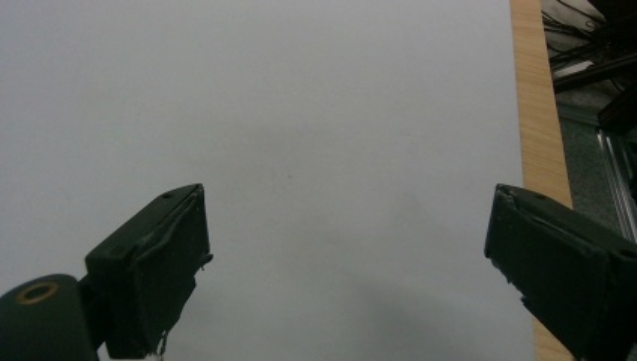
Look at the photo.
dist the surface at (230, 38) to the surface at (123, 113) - 0.085 meters.
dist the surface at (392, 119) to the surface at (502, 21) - 0.142 meters.
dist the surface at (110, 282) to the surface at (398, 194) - 0.131 meters.
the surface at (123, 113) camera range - 0.181 meters.
